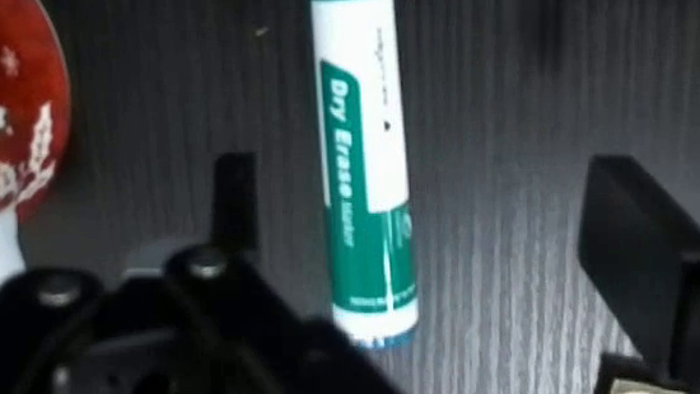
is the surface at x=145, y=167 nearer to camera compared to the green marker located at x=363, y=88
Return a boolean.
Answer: false
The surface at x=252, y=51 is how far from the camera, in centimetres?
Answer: 21.6
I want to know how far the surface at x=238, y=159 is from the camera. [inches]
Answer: 6.2
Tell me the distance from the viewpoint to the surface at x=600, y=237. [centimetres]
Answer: 16.6
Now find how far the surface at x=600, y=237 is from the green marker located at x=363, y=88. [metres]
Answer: 0.051
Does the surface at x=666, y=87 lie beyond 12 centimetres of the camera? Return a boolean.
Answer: true
